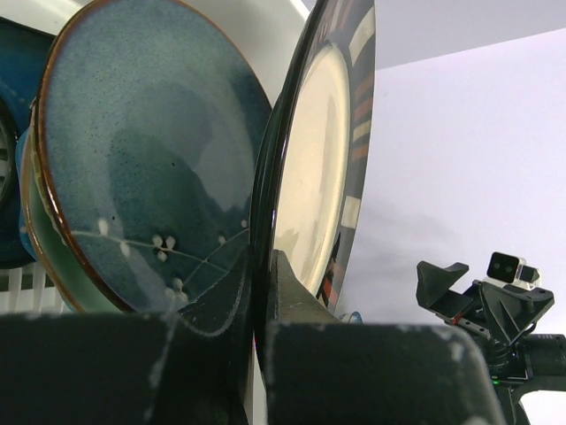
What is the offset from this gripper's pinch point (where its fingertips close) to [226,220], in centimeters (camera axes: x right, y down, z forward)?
(-3.5, -1.3, 10.8)

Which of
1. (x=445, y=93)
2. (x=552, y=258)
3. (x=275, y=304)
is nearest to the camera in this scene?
(x=275, y=304)

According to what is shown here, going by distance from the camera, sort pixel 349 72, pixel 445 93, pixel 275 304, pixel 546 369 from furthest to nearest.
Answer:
pixel 445 93 → pixel 546 369 → pixel 349 72 → pixel 275 304

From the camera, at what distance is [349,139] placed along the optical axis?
26.4cm

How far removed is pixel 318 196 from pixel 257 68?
18.6 cm

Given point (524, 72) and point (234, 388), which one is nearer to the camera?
point (234, 388)

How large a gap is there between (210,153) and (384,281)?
70.0cm

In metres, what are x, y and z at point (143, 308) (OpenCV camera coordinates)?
(-0.069, 0.047, 0.171)

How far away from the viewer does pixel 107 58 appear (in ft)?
0.551

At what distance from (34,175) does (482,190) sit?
795 millimetres

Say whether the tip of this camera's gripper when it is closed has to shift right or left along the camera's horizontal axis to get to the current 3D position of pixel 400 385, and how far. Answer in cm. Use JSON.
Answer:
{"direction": "right", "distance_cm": 1.6}

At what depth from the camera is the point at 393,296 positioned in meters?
0.834

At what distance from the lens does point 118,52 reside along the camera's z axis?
6.83 inches

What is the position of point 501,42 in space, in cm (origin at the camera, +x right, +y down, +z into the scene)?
(45.9, -36.0, 71.4)

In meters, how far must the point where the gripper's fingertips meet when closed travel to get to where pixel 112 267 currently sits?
0.074

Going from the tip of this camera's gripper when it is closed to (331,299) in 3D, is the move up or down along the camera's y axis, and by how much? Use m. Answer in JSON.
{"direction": "down", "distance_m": 0.048}

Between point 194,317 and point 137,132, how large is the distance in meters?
0.144

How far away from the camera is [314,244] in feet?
0.808

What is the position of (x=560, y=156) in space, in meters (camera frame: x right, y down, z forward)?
(0.546, -0.115, 0.672)

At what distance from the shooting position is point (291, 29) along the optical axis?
0.312m

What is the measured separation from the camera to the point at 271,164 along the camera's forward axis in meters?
0.113

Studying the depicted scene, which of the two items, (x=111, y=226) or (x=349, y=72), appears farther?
(x=349, y=72)

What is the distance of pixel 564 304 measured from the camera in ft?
2.163

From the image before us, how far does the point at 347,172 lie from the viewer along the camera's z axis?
0.898 ft

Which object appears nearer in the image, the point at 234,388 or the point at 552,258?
the point at 234,388

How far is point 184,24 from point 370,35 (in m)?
0.117

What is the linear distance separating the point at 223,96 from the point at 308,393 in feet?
0.819
